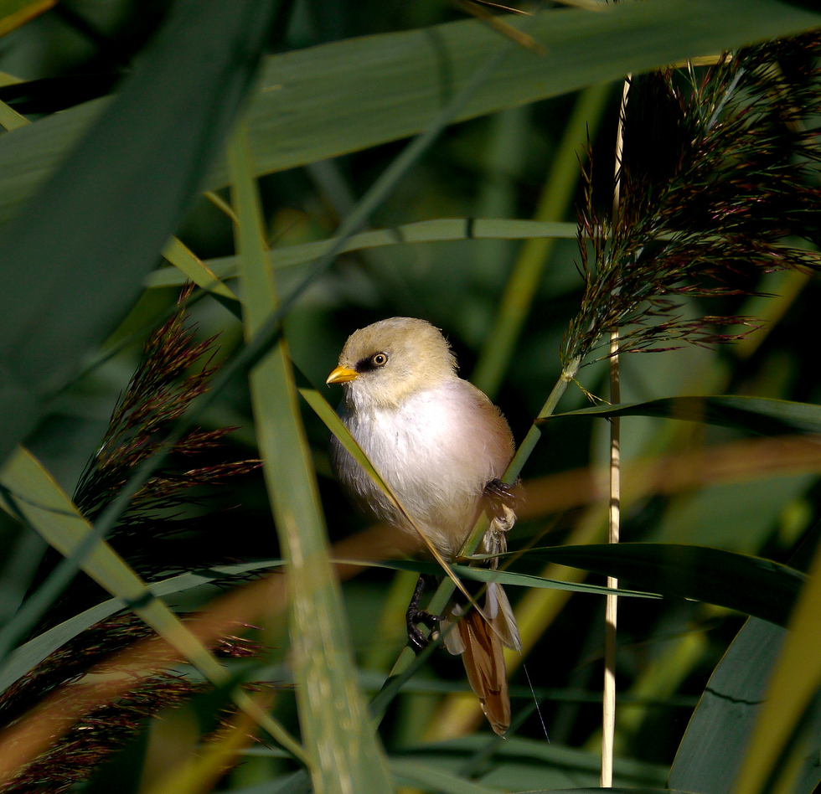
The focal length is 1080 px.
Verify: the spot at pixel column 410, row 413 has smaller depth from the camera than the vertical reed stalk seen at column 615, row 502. No
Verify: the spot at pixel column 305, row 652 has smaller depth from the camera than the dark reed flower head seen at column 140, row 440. Yes
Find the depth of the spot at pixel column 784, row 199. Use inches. I'd say 11.5 in.
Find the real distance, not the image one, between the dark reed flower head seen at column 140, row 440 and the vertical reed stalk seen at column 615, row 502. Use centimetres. About 13.9 cm apart.
